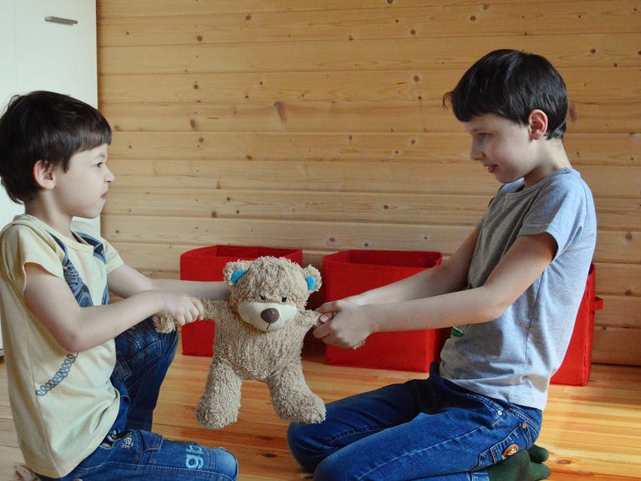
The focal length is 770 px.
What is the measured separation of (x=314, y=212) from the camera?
2.64 m

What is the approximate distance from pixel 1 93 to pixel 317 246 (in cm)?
112

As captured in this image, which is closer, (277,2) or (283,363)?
(283,363)

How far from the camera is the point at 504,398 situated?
135 centimetres

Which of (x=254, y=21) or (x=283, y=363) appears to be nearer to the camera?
(x=283, y=363)

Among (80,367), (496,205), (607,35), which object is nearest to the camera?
(80,367)

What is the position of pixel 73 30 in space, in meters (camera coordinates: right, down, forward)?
(-0.84, -0.72, 2.58)

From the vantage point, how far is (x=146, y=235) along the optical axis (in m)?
2.80

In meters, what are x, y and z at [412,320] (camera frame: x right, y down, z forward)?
(0.16, 0.14, 1.36)

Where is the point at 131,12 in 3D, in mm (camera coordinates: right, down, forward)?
(-675, -814, 2723)

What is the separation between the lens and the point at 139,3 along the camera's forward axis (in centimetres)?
271

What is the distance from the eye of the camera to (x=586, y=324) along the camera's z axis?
225 centimetres

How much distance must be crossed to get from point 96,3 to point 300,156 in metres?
0.94

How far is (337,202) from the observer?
8.59 feet

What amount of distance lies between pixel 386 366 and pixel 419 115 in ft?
2.66

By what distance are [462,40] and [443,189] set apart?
18.6 inches

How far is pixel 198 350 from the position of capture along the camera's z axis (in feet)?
8.06

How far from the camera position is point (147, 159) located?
9.08 ft

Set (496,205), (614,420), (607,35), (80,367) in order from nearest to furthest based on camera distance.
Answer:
(80,367) < (496,205) < (614,420) < (607,35)

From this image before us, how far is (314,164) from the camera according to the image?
8.60 feet

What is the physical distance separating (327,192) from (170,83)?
0.69m

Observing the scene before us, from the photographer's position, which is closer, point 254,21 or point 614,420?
point 614,420

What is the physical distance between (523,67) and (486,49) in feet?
3.76
